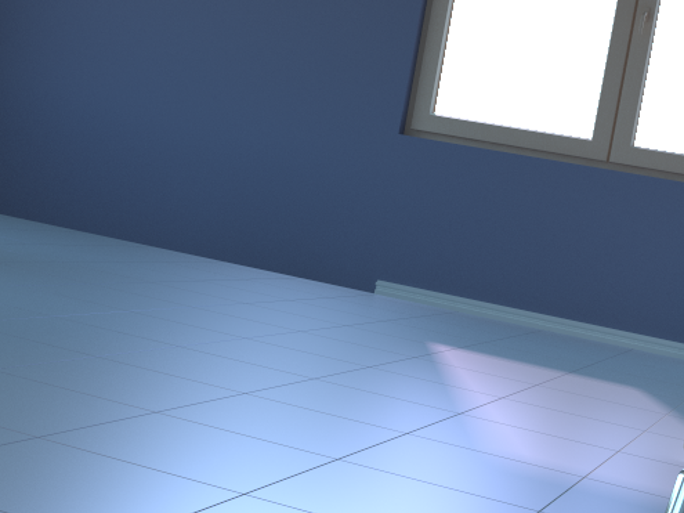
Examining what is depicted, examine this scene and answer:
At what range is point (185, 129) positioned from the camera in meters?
5.84

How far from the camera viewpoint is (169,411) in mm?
2441

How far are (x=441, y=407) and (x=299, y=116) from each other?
287cm

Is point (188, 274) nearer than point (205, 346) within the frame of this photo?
No

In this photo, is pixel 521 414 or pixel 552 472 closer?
pixel 552 472

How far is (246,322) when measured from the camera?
152 inches

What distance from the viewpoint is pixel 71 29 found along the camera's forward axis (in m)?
6.10

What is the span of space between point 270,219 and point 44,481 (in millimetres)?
3851

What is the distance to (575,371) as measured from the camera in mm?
3987

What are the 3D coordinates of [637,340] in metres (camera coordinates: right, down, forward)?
(1.22, 0.35, 4.97)

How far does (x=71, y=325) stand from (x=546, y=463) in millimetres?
1379

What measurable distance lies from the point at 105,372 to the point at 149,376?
0.10 meters

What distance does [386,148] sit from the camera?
5433mm

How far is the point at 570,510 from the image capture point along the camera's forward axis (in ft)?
7.03

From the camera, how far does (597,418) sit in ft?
10.3

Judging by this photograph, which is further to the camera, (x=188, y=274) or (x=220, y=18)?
(x=220, y=18)

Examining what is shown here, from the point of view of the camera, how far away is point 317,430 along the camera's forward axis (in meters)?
2.48

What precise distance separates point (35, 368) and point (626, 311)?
117 inches

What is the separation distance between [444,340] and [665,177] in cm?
140

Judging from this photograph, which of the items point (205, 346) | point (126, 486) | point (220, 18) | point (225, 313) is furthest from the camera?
point (220, 18)

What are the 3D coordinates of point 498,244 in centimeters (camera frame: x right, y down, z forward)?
(67, -5, 522)

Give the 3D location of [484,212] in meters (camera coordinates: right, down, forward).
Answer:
(0.61, -0.19, 5.25)

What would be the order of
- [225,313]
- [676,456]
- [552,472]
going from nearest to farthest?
[552,472] → [676,456] → [225,313]
